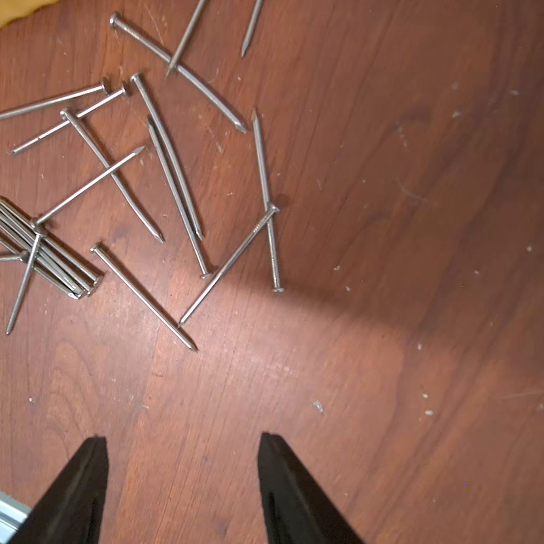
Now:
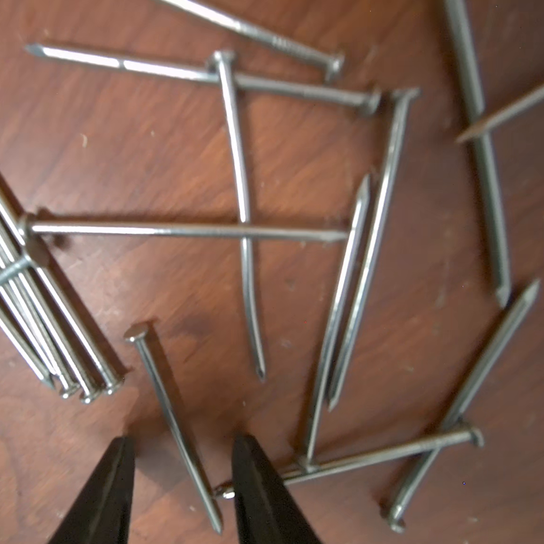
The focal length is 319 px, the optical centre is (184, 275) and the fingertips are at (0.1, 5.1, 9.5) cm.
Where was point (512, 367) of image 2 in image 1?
[283, 160]
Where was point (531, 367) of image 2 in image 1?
[294, 154]
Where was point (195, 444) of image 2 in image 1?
[154, 298]
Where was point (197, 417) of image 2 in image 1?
[147, 282]
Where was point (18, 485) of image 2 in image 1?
[87, 369]
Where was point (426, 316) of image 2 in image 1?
[219, 161]
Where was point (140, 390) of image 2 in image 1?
[115, 281]
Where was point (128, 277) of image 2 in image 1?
[83, 225]
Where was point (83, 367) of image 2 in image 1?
[83, 279]
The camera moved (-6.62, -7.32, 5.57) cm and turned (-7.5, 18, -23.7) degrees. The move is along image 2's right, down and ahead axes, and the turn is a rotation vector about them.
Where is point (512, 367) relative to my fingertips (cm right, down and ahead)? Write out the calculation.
Same point in image 1: (283, 160)
Lens distortion: small
Corrected for the turn = (283, 160) rotated by (7.5, -18, 23.7) degrees = (230, 150)
Shift in x = 230 - 512 = -282 px
Pixels from centre = 230 - 184 = 46 px
Depth = (focal length * move right - pixels from centre * move ahead) / shift = (319 * (-6.62) - 46 * 5.57) / (-282) = (-2111.78 - 256.22) / (-282) = -2368 / (-282) = 8.4 cm
Right of the camera = (x - centre x) * depth / focal length = (512 - 184) * 8.4 / 319 = 8.6 cm
Down from the camera = (y - centre y) * depth / focal length = (367 - 275) * 8.4 / 319 = 2.4 cm
Offset = (right, down, depth) - fingertips = (8.6, 2.4, 8.4) - (0.1, 5.1, 9.5) = (8.5, -2.7, -1.1) cm
Between the fingers? no
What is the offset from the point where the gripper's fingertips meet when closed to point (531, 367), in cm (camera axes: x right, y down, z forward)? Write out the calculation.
Same point in image 1: (294, 154)
Lens distortion: small
Corrected for the turn = (294, 154) rotated by (7.5, -18, 23.7) degrees = (241, 150)
Shift in x = 241 - 531 = -290 px
Pixels from centre = 241 - 184 = 57 px
Depth = (focal length * move right - pixels from centre * move ahead) / shift = (319 * (-6.62) - 57 * 5.57) / (-290) = (-2111.78 - 317.49) / (-290) = -2429.27 / (-290) = 8.4 cm
Right of the camera = (x - centre x) * depth / focal length = (531 - 184) * 8.4 / 319 = 9.1 cm
Down from the camera = (y - centre y) * depth / focal length = (367 - 275) * 8.4 / 319 = 2.4 cm
Offset = (right, down, depth) - fingertips = (9.1, 2.4, 8.4) - (0.1, 5.1, 9.5) = (9.0, -2.7, -1.1) cm
Between the fingers? no
